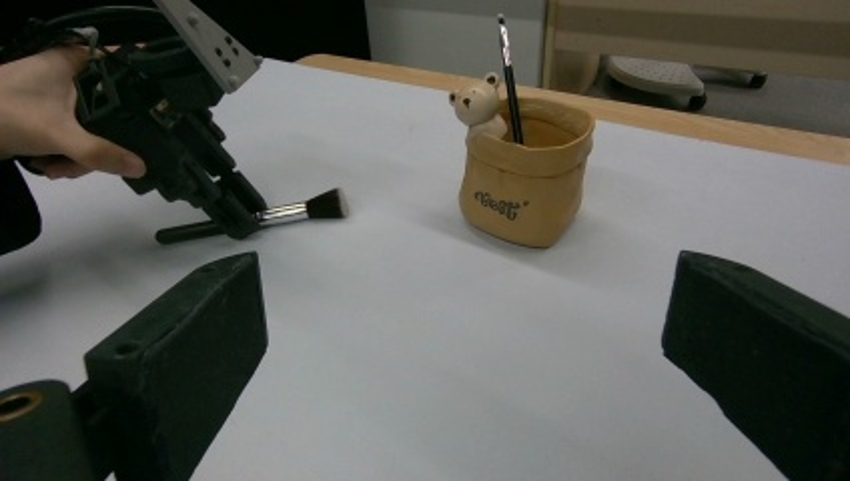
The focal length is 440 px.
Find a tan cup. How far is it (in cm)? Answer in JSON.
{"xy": [520, 187], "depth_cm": 26.3}
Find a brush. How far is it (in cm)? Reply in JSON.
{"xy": [325, 205], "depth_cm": 33.6}
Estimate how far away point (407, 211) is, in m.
0.339
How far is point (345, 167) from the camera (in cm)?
39.9
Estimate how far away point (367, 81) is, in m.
0.563
